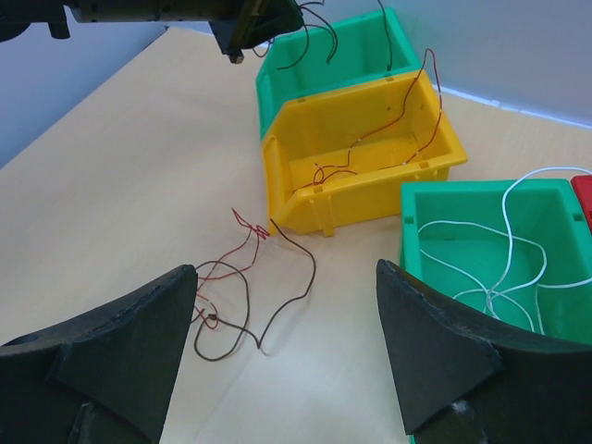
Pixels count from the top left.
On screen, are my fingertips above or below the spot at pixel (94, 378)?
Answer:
In the photo, the fingertips are above the spot at pixel (94, 378).
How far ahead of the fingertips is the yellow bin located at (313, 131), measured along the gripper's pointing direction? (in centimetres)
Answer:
The along-axis distance from the fingertips to the yellow bin works out to 24.5 cm.
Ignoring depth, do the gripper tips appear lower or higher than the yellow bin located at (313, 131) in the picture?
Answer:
In the picture, the gripper tips appear lower than the yellow bin located at (313, 131).
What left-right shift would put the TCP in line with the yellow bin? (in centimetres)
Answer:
The lateral shift required before the jaws line up with the yellow bin is 2.3 cm right.
